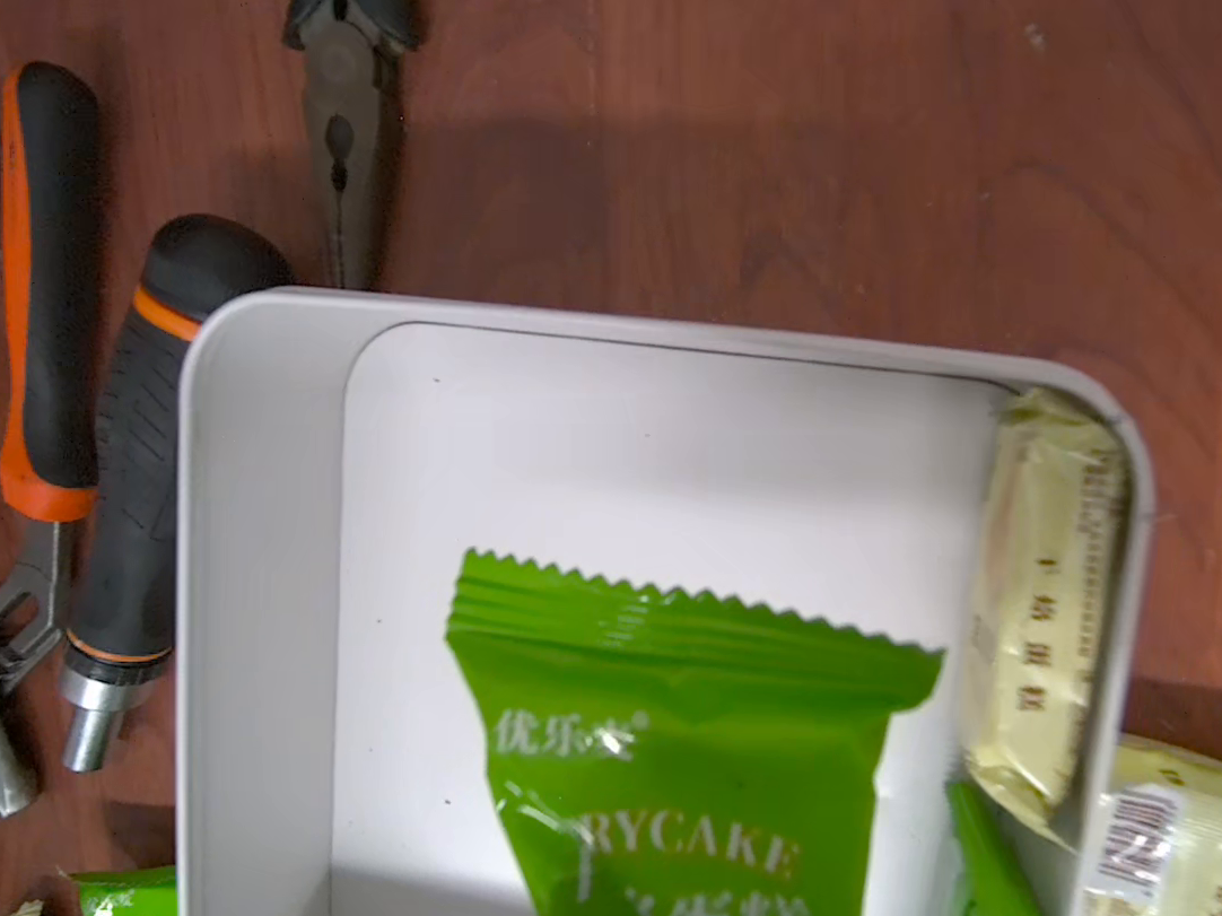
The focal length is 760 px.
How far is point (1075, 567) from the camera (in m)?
0.139
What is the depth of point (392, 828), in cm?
22.1
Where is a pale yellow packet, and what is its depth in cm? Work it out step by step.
Pixel: (1044, 590)
Edge pixels: (1011, 809), (1072, 406)
Size in the image = √((1072 - 1011)² + (809 - 406)²) = 408 px
True size ≈ 7.2 cm
Depth = focal length · true size / size in the image = 760 · 7.2 / 408 = 13.4 cm
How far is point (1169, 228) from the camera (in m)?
0.176
